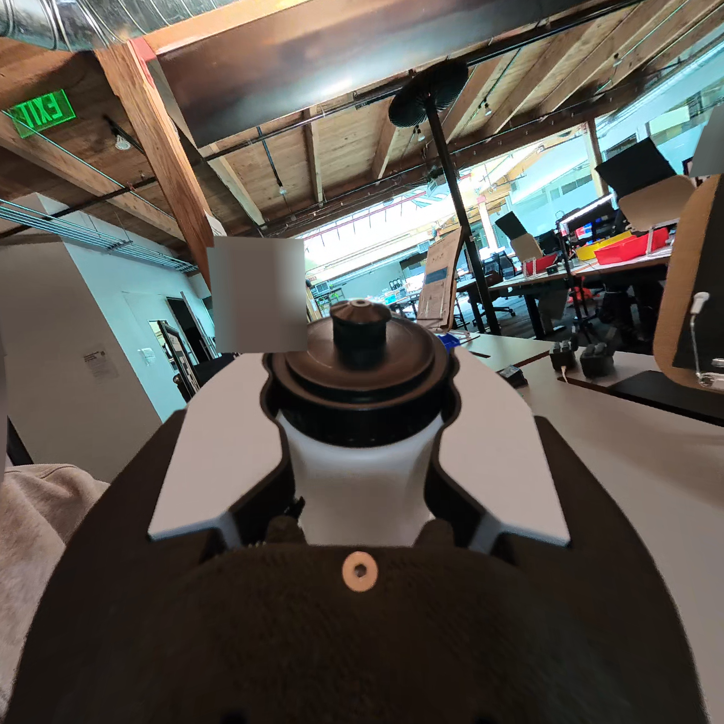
**Question:** closer to camera: the white shoulder @ (360, 478) or the clip @ (700, 303)? Reply in plain English.
**Answer:** Of the white shoulder @ (360, 478) and the clip @ (700, 303), nearest the camera position is the white shoulder.

**Question:** closer to camera: pixel (64, 78) or the black cap @ (360, 376)? Reply in plain English.
**Answer:** Of pixel (64, 78) and the black cap @ (360, 376), nearest the camera position is the black cap @ (360, 376).

**Question:** closer to camera: pixel (591, 350) or pixel (284, 141)? Reply in plain English.
**Answer:** Of pixel (591, 350) and pixel (284, 141), nearest the camera position is pixel (591, 350).

**Question:** closer to camera: pixel (61, 142) or pixel (99, 31)? Reply in plain English.
**Answer:** Of pixel (61, 142) and pixel (99, 31), nearest the camera position is pixel (99, 31).

**Question:** closer to camera: pixel (25, 430) or pixel (609, 308)? Reply in plain English.
**Answer:** Of pixel (25, 430) and pixel (609, 308), nearest the camera position is pixel (609, 308).

**Question:** Distance from the clip @ (700, 303) to the black cap @ (360, 376) in m? Reply in plain English.
**Answer:** The real-world distance between the black cap @ (360, 376) and the clip @ (700, 303) is approximately 0.42 meters.

**Question:** Please estimate how far the white shoulder @ (360, 478) lies from pixel (61, 142). (in m) Reply in plain English.
**Answer:** A string stretched from the white shoulder @ (360, 478) to pixel (61, 142) would measure 4.46 meters.

**Question:** Estimate how far pixel (25, 430) lies from pixel (64, 78) in the physical scene. (in m) Reply in plain English.
**Answer:** Straight-line distance, pixel (64, 78) to pixel (25, 430): 3.82 meters.

